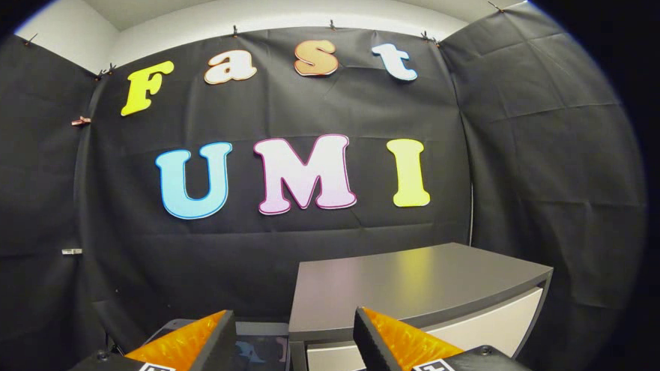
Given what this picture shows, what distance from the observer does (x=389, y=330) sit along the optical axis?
0.105 m

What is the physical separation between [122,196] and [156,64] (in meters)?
0.829

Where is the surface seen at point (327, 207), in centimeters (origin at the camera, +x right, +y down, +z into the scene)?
(-0.7, 8.9, 88.3)

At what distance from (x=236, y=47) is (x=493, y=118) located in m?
1.233

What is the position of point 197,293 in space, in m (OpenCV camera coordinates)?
(-0.506, 0.469, 0.758)

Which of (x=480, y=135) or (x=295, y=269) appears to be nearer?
(x=295, y=269)

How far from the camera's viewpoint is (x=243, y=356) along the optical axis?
0.372 m

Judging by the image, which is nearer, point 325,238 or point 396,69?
point 325,238

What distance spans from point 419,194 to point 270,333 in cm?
77.0

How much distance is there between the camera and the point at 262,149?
0.892 meters

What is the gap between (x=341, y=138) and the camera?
93.5 cm

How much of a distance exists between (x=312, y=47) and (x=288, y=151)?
0.655 metres

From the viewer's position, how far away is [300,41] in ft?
3.361

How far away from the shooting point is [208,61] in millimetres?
943

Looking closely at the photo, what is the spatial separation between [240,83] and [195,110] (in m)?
0.236

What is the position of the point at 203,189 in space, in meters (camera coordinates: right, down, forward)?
(-0.472, 0.005, 0.837)

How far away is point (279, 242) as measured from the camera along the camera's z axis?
84.0 centimetres

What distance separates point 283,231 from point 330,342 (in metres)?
0.683

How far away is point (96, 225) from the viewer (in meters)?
0.733

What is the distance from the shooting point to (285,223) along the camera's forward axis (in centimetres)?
85.5

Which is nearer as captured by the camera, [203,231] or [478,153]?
[203,231]
